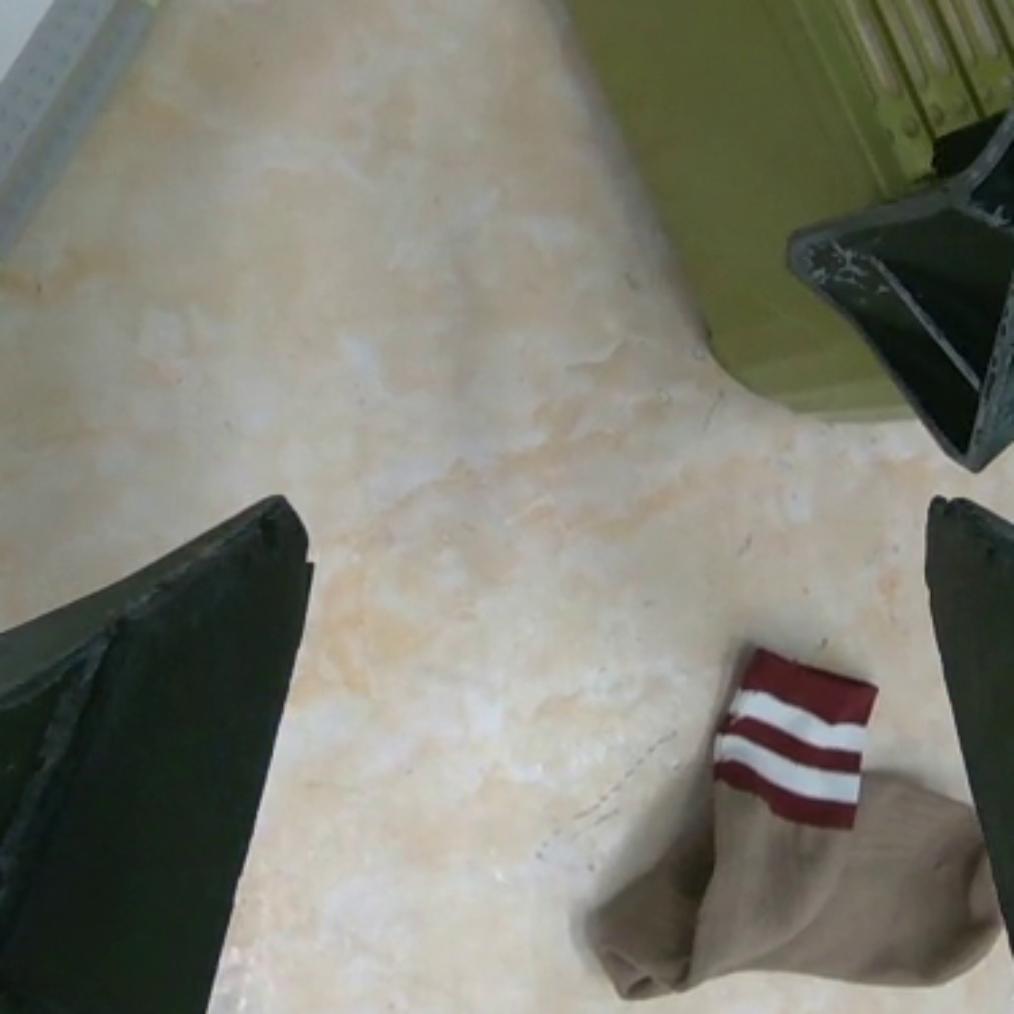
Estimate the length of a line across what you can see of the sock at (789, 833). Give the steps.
True size ≈ 12.2 cm
Endpoints: (781, 657), (797, 973)
Apparent size = √((797 − 781)² + (973 − 657)²) = 316 px
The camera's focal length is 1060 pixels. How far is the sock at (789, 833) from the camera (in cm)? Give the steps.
Depth = focal length × true size / apparent size = 1060 × 12.2 / 316 = 40.9 cm
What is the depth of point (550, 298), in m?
0.405
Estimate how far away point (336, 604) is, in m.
0.363
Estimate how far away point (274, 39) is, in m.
0.377
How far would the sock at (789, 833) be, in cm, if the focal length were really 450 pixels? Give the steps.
Depth = focal length × true size / apparent size = 450 × 12.2 / 316 = 17.4 cm
